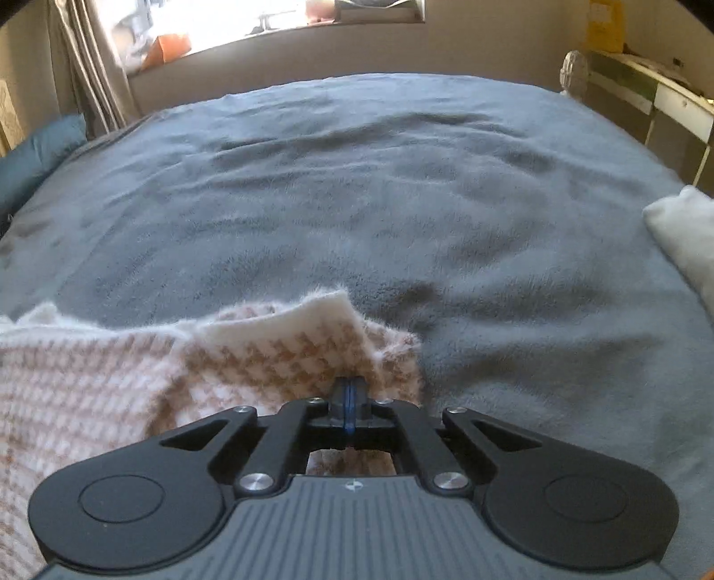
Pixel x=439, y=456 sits 6.6 cm from the camera.
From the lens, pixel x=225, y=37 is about 129.1 cm away.
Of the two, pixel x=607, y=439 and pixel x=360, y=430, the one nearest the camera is pixel x=360, y=430.
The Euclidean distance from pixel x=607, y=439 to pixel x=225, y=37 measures 214.4 cm.
